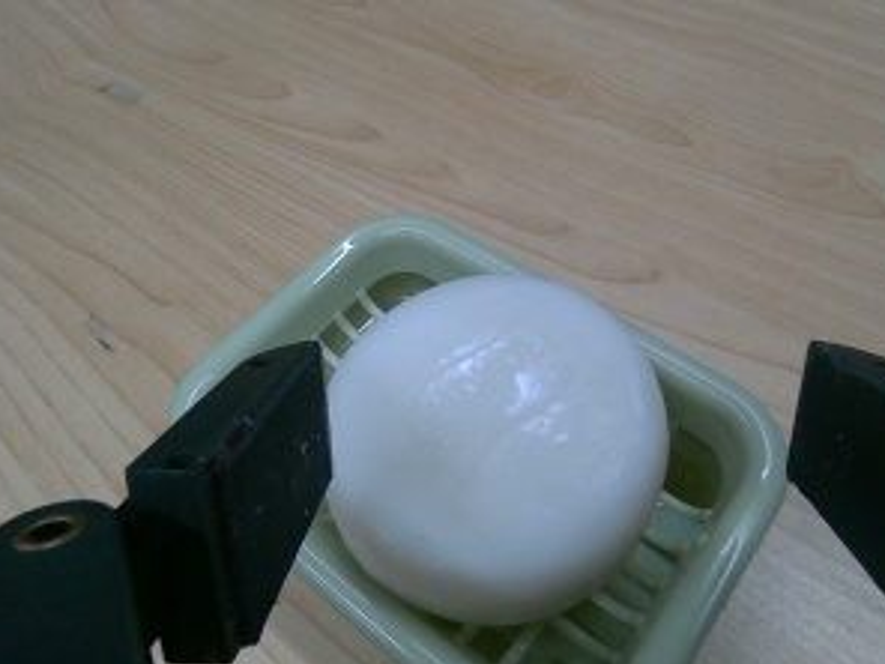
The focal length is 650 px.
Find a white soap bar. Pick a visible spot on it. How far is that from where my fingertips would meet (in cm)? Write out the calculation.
Where the fingertips would meet: pixel (558, 408), depth ~ 11.2 cm
White soap bar: pixel (497, 441), depth ~ 11.3 cm
Ahead = object depth - fingertip depth = 11.3 - 11.2 = 0.1 cm
Right of the fingertips ~ -1.0 cm
Down from the fingertips ~ 0.6 cm
Total distance = sqrt(ahead**2 + right**2 + down**2) = sqrt(0.1**2 + (-1.0)**2 + 0.6**2) = 1.2 cm
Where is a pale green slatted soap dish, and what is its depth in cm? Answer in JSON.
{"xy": [713, 450], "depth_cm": 14.0}
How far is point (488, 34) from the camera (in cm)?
26.9
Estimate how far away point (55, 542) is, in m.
0.06
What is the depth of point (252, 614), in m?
0.07
